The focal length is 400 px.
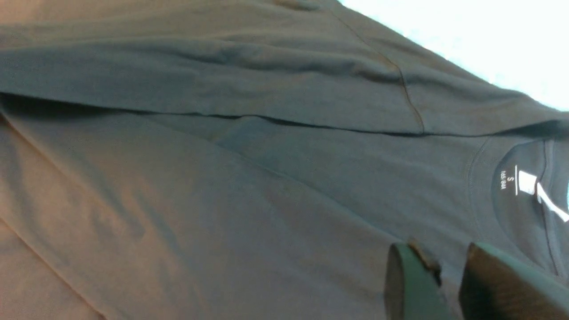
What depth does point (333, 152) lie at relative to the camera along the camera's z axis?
39.5cm

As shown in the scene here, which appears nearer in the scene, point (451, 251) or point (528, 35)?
point (451, 251)

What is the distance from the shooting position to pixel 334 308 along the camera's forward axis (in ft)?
1.100

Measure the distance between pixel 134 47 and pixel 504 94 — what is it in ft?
1.300

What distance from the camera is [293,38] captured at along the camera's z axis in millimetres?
449

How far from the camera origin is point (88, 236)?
0.351 metres

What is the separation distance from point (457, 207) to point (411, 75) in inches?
5.93

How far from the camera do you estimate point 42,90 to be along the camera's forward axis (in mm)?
404

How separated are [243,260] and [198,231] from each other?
1.89 inches

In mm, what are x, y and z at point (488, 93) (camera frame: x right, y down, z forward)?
(207, -78, 428)

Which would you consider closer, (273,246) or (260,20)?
(273,246)

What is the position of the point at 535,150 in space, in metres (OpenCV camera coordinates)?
(0.241, -0.017, 0.402)

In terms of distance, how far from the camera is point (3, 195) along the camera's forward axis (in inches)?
14.29

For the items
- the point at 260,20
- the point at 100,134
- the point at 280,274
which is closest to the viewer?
the point at 280,274

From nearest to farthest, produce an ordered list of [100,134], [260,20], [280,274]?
[280,274] → [100,134] → [260,20]

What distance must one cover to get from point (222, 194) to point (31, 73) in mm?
237

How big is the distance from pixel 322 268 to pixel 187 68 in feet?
0.815

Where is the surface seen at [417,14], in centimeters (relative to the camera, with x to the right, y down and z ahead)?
(14.5, -17.9, 47.1)

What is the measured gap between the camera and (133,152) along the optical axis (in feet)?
1.263

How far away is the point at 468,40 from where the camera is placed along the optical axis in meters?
0.458

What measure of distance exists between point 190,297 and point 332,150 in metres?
0.185

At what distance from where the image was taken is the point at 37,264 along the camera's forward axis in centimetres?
34.0

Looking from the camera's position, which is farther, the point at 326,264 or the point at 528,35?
the point at 528,35
